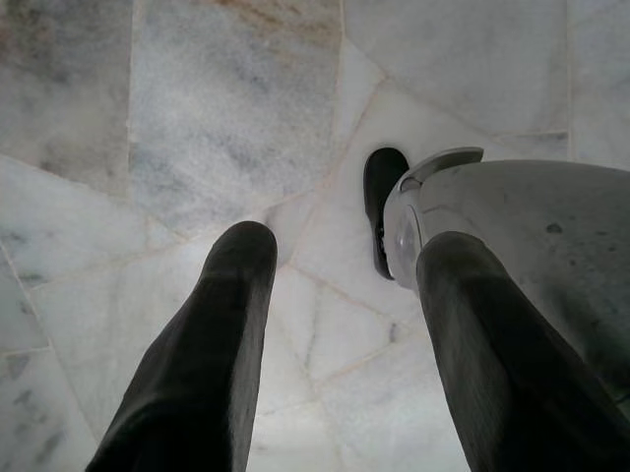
Input: So how far away from us is the surface at x=328, y=425 in this picture? Round it. Don't use digits.
Output: sixty-seven centimetres
Input: distance from the surface at x=194, y=304 to the surface at x=475, y=111? Round it. Don't use digits.
Output: sixty centimetres
Input: Please determine how far apart the surface at x=522, y=305 and the surface at x=46, y=96 are. Round it. Don't use digits.
Output: seventy-three centimetres
Input: When you look at this photo, can you tell me which of the two, the surface at x=522, y=305 or the surface at x=356, y=318, is positioned farther away from the camera that took it?
Output: the surface at x=356, y=318
Input: What is the direct line distance between the surface at x=328, y=425 and the surface at x=582, y=59? Round it. Don't use digits.
Output: sixty-eight centimetres
Input: the surface at x=46, y=96 vs the surface at x=194, y=304, which is further away
Output: the surface at x=46, y=96
Input: Please report the distance between the lens and the surface at x=582, y=59. Round it. Don't use digits.
Output: fifty-six centimetres
Input: Need depth of the surface at x=475, y=111 from the camera. Round it. Don't use digits.
Output: fifty-eight centimetres
